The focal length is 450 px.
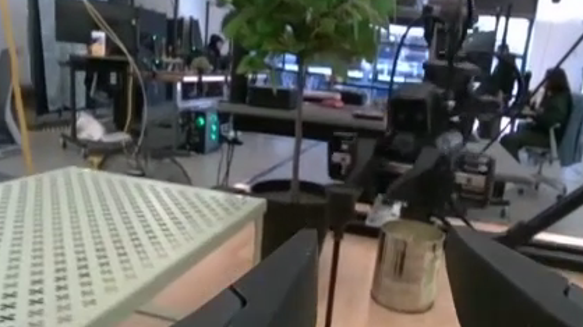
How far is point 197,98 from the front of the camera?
5272mm

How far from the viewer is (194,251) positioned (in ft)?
1.017

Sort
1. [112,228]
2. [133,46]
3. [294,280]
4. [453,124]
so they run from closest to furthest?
[294,280] → [112,228] → [453,124] → [133,46]

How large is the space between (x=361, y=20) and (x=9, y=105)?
10.719ft

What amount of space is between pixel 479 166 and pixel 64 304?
370 mm

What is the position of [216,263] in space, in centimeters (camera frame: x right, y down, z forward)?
(-9.6, 13.1, 60.1)

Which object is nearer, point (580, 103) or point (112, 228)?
point (112, 228)

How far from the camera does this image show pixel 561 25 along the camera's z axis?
4.536m

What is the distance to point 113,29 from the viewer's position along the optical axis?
4.381 metres

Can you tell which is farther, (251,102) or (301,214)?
(251,102)

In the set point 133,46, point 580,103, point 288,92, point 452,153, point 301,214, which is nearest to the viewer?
point 452,153

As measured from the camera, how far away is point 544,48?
4.603 meters

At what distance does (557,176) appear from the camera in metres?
3.696

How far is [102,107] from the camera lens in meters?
4.555

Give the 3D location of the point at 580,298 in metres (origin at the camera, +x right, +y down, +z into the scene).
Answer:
(0.044, 0.021, 0.065)

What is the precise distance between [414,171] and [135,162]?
7.919 feet

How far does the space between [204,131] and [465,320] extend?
4.991 m

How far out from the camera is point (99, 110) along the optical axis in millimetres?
4557

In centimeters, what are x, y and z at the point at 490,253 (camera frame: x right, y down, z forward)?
(3.9, 1.8, 8.4)

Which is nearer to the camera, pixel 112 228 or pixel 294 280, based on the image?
pixel 294 280

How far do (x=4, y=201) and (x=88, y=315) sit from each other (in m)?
0.200

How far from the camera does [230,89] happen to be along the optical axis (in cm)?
118.1

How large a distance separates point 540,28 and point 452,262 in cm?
540.7
